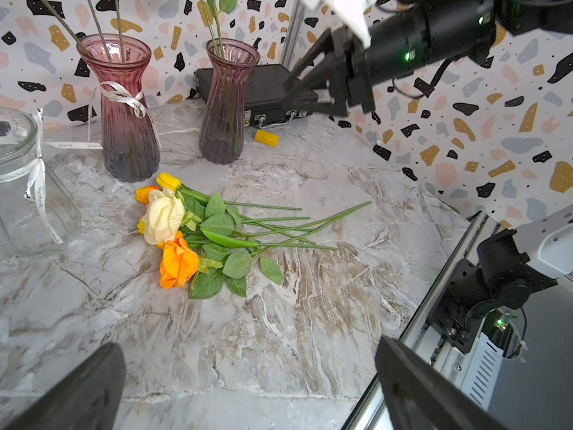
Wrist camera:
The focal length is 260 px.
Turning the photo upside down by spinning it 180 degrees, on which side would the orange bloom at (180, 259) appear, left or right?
Right
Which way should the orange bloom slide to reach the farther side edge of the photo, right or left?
Right
